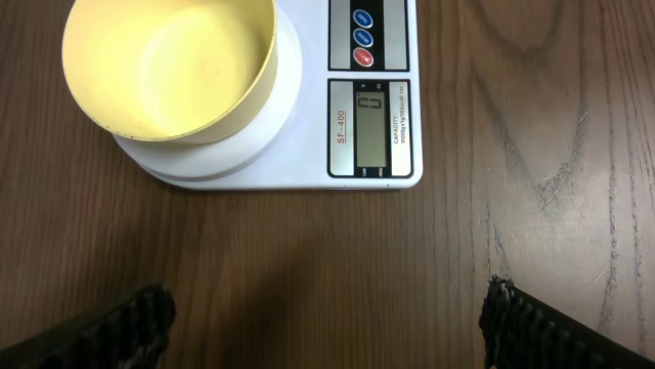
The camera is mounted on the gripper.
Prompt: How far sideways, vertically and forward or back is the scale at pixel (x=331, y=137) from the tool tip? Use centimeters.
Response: right 0.1 cm / up 0.4 cm / forward 13.9 cm

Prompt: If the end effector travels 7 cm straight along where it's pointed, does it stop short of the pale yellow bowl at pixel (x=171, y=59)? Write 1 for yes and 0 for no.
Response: 1

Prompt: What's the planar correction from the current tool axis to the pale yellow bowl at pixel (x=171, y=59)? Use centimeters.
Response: left 10.4 cm / up 5.0 cm

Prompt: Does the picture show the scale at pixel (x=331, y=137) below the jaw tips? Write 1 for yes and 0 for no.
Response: 0

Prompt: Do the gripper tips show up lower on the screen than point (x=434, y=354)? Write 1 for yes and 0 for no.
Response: 0

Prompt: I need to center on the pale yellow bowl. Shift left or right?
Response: left

